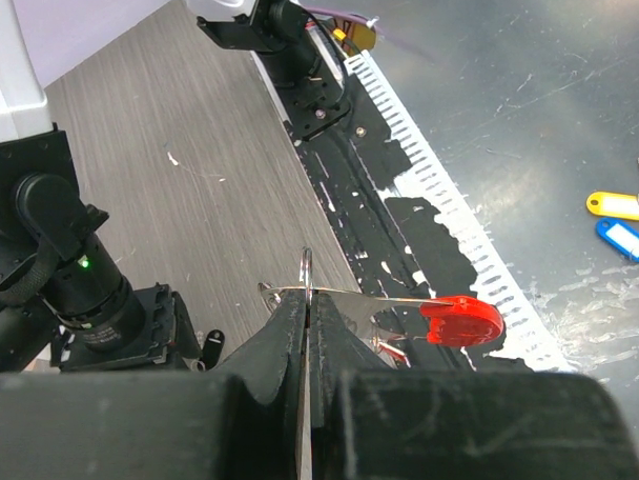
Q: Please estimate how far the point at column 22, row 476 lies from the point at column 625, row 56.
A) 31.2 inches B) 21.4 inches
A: B) 21.4 inches
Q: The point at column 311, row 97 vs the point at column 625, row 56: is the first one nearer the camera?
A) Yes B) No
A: B) No
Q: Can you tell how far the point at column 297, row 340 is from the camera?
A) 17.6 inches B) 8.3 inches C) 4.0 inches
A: C) 4.0 inches
